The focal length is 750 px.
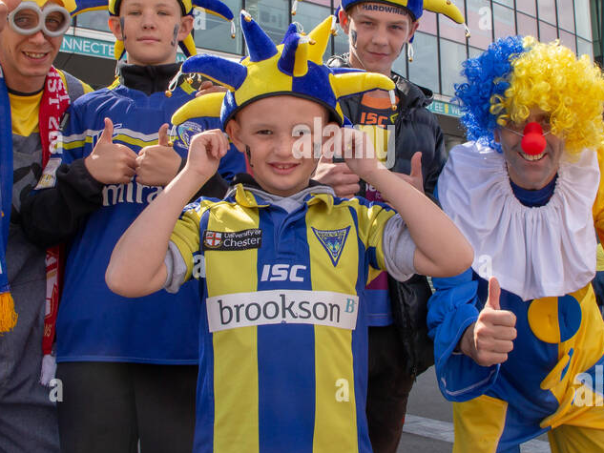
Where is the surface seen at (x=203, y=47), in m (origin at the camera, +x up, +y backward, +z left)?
(4.01, -16.73, 2.18)

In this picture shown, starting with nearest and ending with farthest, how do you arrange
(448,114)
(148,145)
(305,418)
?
1. (305,418)
2. (148,145)
3. (448,114)

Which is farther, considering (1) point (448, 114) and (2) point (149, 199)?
(1) point (448, 114)

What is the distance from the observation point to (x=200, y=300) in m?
2.09

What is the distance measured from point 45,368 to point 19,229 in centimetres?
42

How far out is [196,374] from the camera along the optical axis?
7.70 ft

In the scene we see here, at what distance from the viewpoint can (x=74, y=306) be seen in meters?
2.25

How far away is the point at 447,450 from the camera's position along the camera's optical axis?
4971 millimetres

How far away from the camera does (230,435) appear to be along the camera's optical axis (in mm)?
1862

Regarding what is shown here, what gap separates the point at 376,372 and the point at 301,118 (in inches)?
42.0

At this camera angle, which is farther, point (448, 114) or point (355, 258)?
point (448, 114)

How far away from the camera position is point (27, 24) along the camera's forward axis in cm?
224

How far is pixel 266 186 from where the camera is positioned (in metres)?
2.03

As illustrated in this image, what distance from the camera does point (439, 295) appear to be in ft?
7.41

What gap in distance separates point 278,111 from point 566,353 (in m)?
1.15

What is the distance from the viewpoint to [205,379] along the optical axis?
6.47 ft

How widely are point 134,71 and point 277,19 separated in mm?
16642

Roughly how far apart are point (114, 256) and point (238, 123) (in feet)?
1.59

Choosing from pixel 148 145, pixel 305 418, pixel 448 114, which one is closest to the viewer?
pixel 305 418

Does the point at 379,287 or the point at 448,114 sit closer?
the point at 379,287

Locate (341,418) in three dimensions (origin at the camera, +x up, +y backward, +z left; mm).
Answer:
(-470, -1874, -99)

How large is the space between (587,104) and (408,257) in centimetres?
83

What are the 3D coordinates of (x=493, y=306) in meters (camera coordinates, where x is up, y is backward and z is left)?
(-0.21, -1.94, -0.50)
